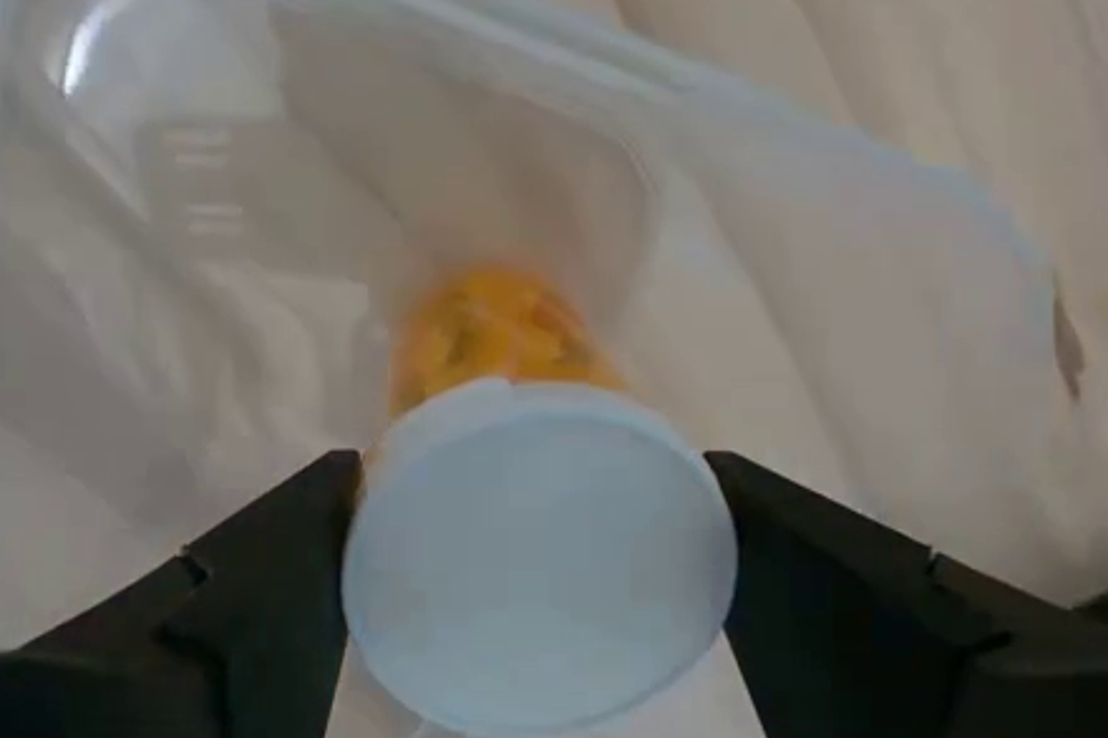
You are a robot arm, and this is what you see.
### Would a 20 mm slot accommodate the white cap widthwise?
nope

